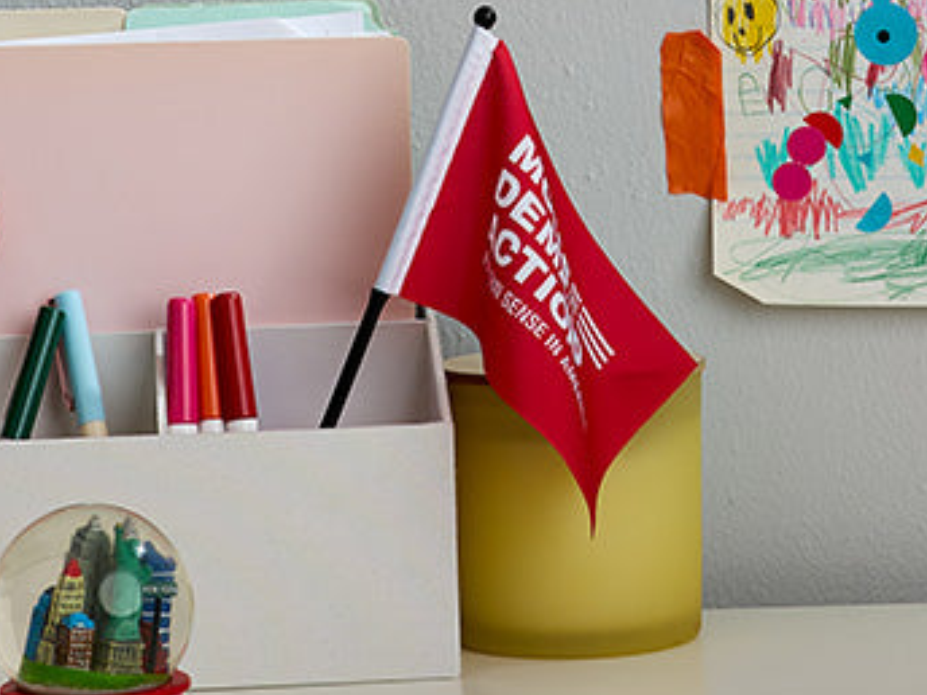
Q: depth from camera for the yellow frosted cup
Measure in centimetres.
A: 142
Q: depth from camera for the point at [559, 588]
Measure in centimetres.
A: 142
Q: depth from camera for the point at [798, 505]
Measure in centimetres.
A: 154
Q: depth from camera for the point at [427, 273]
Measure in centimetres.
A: 142
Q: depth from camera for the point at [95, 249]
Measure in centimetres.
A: 144
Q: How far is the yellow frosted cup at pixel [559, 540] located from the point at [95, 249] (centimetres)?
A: 20
